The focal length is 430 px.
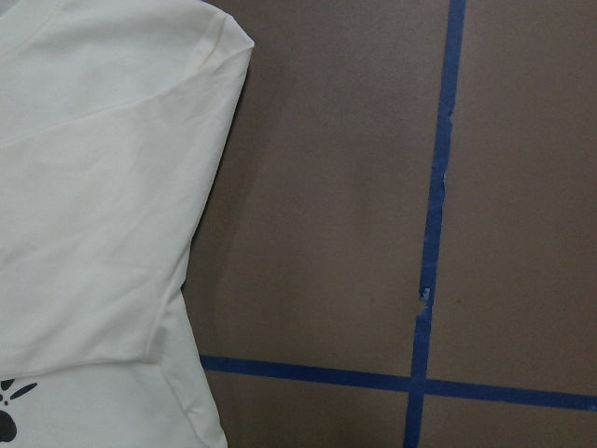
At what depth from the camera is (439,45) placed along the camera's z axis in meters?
0.28

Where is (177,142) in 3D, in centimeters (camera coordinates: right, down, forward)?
(-8.1, -5.3, 28.6)

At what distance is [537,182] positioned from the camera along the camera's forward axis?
0.900 ft

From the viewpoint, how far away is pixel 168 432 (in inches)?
11.21

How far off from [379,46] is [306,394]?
0.758 feet

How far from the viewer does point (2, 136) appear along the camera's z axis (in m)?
0.29

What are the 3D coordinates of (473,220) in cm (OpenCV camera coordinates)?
(11.1, -0.1, 27.6)

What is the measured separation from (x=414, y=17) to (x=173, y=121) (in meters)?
0.17

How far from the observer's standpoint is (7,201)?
0.29 metres

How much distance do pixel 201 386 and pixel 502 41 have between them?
0.29m

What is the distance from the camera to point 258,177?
0.929 feet

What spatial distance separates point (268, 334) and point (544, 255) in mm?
184

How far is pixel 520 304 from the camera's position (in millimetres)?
275

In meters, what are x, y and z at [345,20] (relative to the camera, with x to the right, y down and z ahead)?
(0.030, -0.131, 0.280)

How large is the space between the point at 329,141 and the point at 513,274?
0.14m

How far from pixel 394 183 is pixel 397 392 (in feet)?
0.44

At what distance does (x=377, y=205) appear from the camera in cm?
27.9

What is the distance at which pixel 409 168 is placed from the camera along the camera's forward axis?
278 mm
